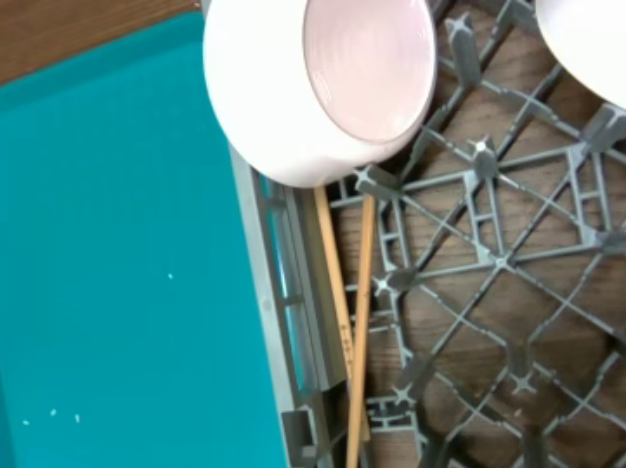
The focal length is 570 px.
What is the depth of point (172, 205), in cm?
40.9
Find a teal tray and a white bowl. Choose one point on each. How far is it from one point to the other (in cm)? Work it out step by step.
Teal tray: pixel (137, 448), depth ≈ 44.3 cm
White bowl: pixel (318, 63), depth ≈ 23.3 cm
Gap across the image ≈ 24.2 cm
Depth gap = 44.3 - 23.3 = 21.0 cm
Total distance = √(gap across the image² + depth gap²) = √(24.2² + 21.0²) = 32.0 cm
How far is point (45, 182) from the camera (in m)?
0.458
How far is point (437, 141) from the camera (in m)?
0.321
